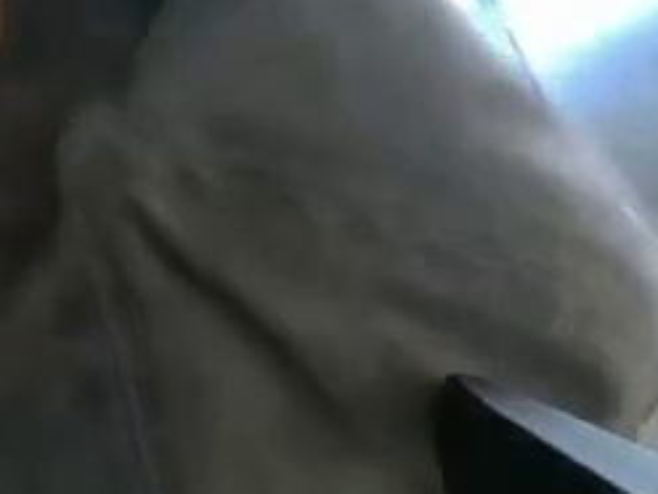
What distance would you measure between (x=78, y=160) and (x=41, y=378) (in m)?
0.029

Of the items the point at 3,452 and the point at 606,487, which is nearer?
the point at 606,487

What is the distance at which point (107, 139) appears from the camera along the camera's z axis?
0.108 meters

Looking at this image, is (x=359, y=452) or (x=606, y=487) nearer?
(x=606, y=487)

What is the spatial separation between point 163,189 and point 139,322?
0.017 meters

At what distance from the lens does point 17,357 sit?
0.351 ft

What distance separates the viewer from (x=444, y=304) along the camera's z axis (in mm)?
115

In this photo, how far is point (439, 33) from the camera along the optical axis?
119 mm

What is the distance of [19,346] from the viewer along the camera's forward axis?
107mm

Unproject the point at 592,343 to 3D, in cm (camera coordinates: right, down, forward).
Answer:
(3.2, 1.2, 11.6)

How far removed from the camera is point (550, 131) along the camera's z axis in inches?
4.80

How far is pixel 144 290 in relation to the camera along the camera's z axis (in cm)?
10.6

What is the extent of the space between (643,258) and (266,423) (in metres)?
0.053

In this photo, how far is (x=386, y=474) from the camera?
112 mm

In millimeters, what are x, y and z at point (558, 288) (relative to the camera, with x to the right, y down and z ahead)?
(28, 5, 116)

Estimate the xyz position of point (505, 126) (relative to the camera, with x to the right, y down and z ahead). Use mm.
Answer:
(22, -16, 119)

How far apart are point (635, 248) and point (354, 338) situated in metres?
0.039

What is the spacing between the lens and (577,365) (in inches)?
4.55

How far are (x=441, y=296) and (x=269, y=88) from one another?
3.5 centimetres

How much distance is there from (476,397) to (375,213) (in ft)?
0.087
